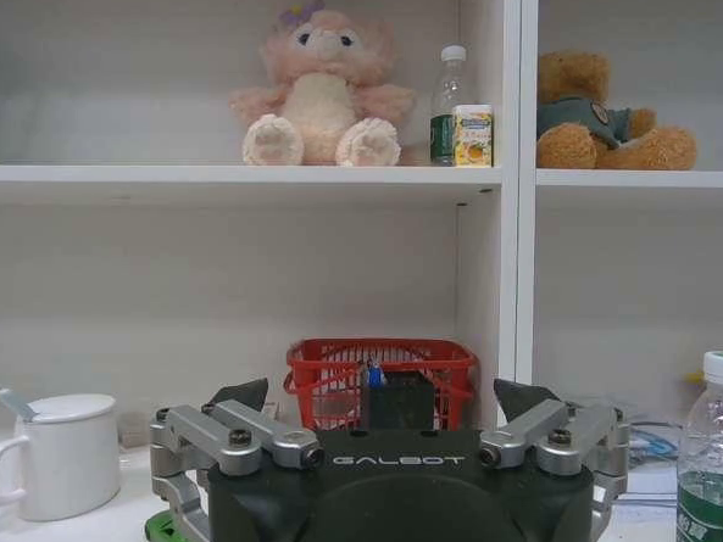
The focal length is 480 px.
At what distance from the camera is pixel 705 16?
0.77m

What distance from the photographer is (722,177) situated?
536 mm

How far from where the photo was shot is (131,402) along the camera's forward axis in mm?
770

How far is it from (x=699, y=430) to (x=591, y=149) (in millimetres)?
335

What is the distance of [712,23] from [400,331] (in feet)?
2.29

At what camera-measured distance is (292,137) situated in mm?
549

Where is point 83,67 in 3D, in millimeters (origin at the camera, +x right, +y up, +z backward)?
(-444, 326, -761)

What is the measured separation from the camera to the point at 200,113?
30.02 inches

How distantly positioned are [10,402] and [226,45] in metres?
0.59

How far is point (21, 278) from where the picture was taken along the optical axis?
76.7cm

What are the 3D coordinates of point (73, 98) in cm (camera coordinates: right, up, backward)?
(-46.1, 27.8, -76.2)

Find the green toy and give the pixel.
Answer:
(170, 534)

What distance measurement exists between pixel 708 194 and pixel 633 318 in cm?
25.9

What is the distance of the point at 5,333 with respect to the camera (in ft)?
2.52

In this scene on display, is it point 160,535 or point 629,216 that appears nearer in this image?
point 160,535

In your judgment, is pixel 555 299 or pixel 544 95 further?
pixel 555 299

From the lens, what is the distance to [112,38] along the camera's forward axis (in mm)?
759
